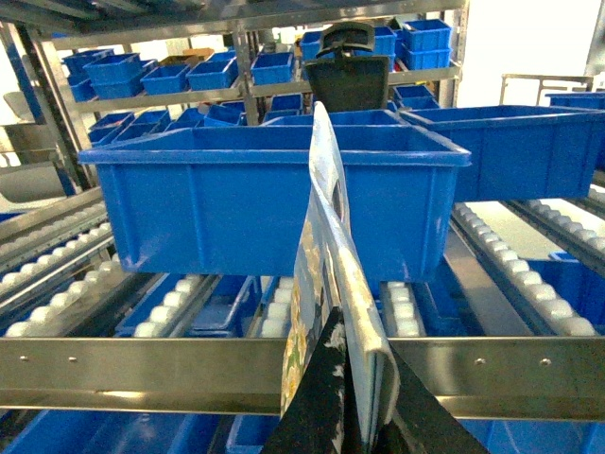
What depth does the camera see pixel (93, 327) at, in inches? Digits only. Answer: 18.1
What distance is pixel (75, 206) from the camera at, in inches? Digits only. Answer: 41.0
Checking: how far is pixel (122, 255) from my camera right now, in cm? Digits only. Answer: 54.5
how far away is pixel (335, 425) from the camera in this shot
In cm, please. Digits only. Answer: 6.2
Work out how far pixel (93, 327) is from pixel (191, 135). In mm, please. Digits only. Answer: 443
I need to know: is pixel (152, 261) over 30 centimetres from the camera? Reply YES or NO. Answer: YES
